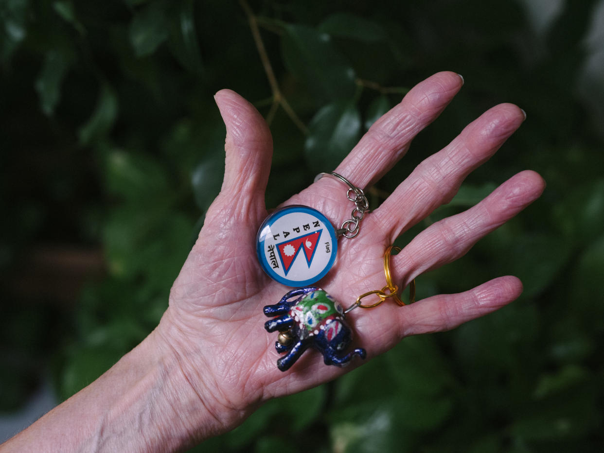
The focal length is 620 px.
### What's the distance to the spot at (514, 258) from the camera position?
1) 37.0 centimeters
2) 56.2 centimeters
3) 129.5 centimeters
4) 85.3 centimeters
1) 37.0 centimeters

### Estimate how far the gold metal ring near (389, 278) lies from the keychain near (323, 320) in the physical scene.
1) 3.5 centimeters
2) 11.1 centimeters
3) 7.5 centimeters
4) 5.1 centimeters
1) 3.5 centimeters

### how far between the spot at (486, 325) and the round keychain charm near (296, 246)
1) 45.3 centimeters
2) 26.1 centimeters
3) 15.0 centimeters
3) 15.0 centimeters

### Depth to the keychain near (323, 320), please.
1) 13.6 centimeters
2) 7.4 centimeters
3) 24.7 centimeters
3) 24.7 centimeters

### How far from the camera would you say the round keychain charm near (296, 246) is?
1) 14.7 centimeters
2) 27.4 centimeters
2) 27.4 centimeters

### How much extra depth does the spot at (486, 325) have over the gold metal ring near (389, 278)?
1) 6.8 centimeters
2) 15.3 centimeters
3) 4.6 centimeters
4) 10.2 centimeters
4) 10.2 centimeters

